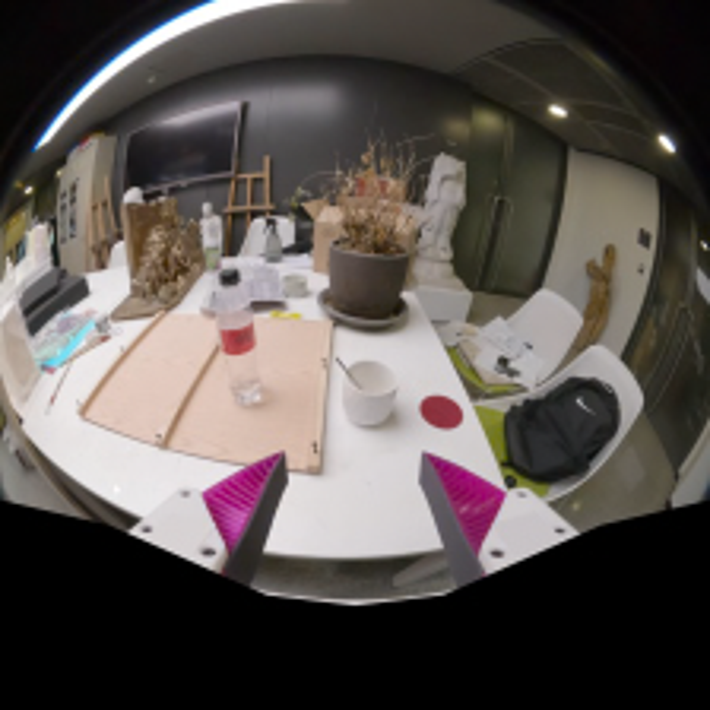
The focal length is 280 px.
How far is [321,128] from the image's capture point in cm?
193.6

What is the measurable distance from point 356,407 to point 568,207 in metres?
4.186

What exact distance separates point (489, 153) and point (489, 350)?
264.2cm

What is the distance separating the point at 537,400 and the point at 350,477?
807 millimetres

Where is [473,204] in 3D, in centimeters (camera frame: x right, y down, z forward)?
(134.8, -171.5, 264.4)

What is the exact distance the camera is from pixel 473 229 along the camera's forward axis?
2828 mm

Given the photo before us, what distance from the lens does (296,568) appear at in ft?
2.955

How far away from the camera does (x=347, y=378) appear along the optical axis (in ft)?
1.461

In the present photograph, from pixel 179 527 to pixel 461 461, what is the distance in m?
0.450

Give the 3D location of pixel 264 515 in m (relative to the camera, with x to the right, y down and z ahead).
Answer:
(-0.040, 0.070, 0.100)

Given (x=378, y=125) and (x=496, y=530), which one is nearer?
(x=496, y=530)

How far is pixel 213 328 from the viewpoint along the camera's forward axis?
67.8 cm

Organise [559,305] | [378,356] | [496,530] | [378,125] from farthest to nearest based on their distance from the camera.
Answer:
[378,125] > [559,305] > [378,356] > [496,530]

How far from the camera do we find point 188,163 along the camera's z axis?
5.958 feet

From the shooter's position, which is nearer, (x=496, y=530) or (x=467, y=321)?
(x=496, y=530)

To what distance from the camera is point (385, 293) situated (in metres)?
0.712

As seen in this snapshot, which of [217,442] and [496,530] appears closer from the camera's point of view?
[496,530]

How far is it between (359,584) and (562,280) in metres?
4.124

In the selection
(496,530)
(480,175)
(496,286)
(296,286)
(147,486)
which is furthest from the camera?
(496,286)

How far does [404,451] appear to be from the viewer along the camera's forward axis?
437 millimetres

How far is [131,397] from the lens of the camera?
0.431m

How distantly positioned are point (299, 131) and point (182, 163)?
122.0 cm

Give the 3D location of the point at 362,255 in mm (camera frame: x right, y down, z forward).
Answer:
(15, -239, 646)
